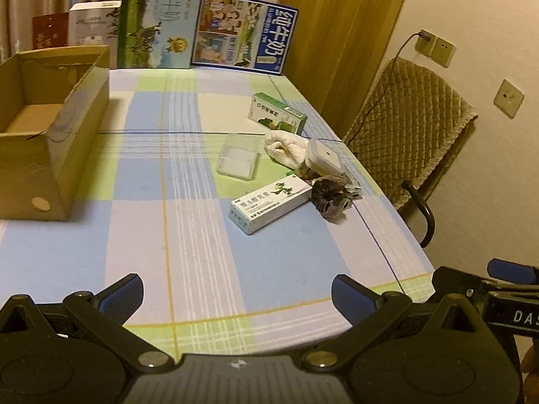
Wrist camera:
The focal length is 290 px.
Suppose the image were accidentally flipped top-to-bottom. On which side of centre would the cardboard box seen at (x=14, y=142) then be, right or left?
left
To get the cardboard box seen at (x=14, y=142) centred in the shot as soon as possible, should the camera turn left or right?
left
